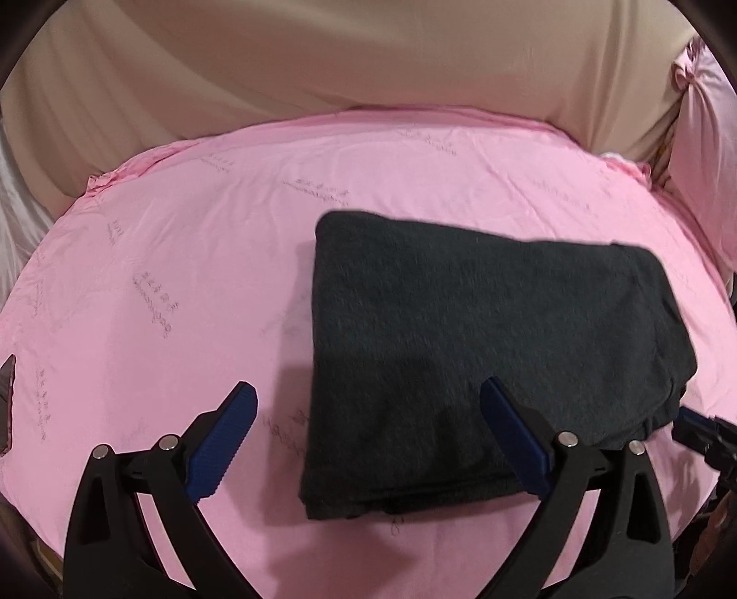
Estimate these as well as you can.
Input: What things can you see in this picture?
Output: Folded dark cloth, pink sheet, beige fabric, gripper jaws
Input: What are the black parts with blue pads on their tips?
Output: Gripper fingers
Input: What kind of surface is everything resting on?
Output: It is a pink fabric sheet with faint printed writing on it.
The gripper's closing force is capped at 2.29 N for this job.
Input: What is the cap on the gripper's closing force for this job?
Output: The closing force is capped at 2.29 N.
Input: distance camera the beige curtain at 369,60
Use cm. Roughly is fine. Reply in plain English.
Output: Roughly 31 cm from the viewpoint.
